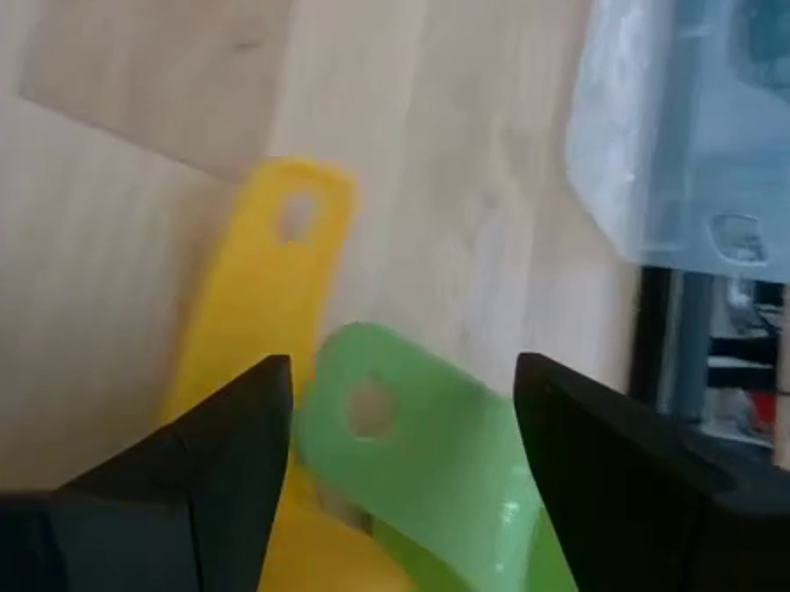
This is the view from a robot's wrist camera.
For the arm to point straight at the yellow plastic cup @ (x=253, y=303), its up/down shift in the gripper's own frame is 10 millimeters up.
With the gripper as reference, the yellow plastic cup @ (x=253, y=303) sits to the left.
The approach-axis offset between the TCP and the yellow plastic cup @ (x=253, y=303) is 14 millimeters.
